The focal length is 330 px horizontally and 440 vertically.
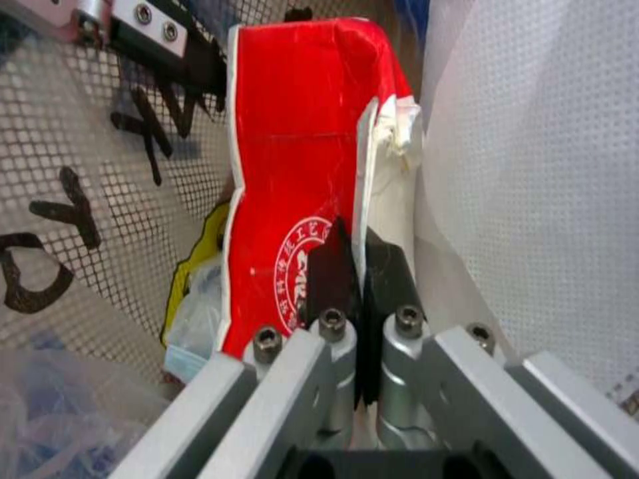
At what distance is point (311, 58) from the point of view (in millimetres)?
132

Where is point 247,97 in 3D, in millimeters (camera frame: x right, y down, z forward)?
(-32, -48, 141)

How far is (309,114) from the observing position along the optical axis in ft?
0.45

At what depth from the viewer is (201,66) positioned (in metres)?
0.15

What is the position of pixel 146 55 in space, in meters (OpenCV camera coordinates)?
(-0.072, -0.057, 0.132)

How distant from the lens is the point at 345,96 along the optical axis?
0.435ft

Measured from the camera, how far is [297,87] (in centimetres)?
13.5

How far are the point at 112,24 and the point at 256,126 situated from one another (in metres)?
0.06

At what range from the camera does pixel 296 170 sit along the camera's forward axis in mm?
147

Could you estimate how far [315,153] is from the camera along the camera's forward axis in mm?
142

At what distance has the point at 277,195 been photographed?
0.15 meters

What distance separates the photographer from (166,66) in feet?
0.45

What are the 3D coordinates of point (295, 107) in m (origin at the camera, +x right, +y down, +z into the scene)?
(-0.011, -0.043, 0.138)
